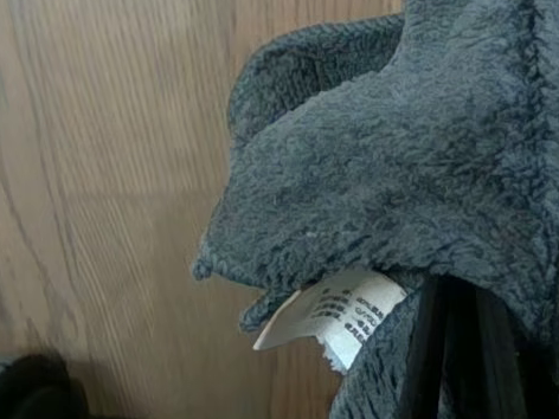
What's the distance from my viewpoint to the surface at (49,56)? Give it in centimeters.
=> 56.0 cm
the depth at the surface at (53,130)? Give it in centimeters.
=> 57.3 cm
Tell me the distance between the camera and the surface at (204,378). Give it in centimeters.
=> 59.6 cm
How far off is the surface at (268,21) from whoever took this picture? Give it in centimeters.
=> 51.6 cm
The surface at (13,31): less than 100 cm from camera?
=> Yes
